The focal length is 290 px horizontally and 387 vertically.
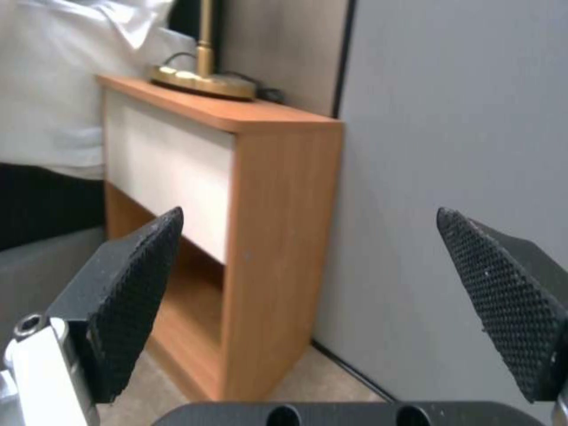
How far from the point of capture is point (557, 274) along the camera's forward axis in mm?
78

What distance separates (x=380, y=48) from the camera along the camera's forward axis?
554mm

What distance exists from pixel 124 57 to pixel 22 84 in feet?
0.584

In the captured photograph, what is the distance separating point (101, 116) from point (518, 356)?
2.328 feet

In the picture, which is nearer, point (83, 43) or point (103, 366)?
point (103, 366)

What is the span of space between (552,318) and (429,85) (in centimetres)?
52.5

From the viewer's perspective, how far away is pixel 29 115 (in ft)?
1.675

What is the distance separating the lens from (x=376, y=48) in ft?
1.827

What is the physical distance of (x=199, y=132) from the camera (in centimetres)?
44.0

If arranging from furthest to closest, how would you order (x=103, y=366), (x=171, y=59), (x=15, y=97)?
1. (x=171, y=59)
2. (x=15, y=97)
3. (x=103, y=366)

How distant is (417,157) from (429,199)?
0.066 m

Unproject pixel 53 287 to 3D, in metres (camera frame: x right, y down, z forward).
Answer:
(-0.502, 0.122, 0.624)

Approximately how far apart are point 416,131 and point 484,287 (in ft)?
1.654

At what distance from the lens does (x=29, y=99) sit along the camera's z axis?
507 mm

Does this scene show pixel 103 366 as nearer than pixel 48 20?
Yes

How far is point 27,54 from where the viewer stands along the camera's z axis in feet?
1.621

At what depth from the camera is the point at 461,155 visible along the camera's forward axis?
0.505 metres

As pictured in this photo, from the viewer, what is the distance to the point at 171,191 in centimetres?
50.9

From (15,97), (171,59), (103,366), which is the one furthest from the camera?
(171,59)

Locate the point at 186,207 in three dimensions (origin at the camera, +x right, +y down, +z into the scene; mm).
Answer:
(-164, -7, 490)

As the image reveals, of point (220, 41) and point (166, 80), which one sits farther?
point (220, 41)

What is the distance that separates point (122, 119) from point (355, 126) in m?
0.470

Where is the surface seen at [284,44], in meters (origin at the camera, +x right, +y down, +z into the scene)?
(0.005, -0.298, 0.675)
